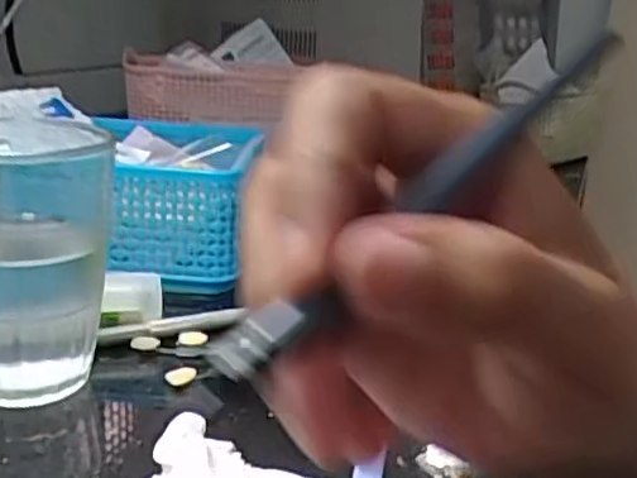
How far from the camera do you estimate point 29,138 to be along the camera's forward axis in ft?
1.41

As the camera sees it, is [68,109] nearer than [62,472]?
No

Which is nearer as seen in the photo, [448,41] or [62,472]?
[62,472]

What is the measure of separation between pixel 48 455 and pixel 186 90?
0.44m

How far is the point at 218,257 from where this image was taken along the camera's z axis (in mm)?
388

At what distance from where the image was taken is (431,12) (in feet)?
2.64

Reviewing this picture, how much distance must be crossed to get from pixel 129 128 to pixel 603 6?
0.86 metres

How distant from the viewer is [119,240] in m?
0.39

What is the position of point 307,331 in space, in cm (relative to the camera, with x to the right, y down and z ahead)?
(-0.2, 1.6, 13.0)

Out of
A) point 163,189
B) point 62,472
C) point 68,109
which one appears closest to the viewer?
point 62,472

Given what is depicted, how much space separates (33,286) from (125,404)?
0.182 feet

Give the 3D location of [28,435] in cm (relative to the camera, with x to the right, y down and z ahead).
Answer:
(-9.9, 6.7, 26.4)

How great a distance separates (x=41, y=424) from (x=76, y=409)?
0.043 feet

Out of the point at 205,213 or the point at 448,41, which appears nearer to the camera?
the point at 205,213

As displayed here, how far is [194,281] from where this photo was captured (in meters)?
0.39

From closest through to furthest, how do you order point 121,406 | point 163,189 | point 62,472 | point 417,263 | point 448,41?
1. point 417,263
2. point 62,472
3. point 121,406
4. point 163,189
5. point 448,41

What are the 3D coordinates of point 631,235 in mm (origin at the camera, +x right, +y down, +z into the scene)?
(158, -2, 390)

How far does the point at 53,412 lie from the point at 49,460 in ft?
0.11

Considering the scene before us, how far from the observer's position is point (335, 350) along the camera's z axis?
13.1 cm

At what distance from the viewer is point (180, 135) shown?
48.8cm

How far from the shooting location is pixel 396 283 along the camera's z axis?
0.428 ft

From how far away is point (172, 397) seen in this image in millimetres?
296

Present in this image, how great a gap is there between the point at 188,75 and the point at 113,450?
0.42 metres
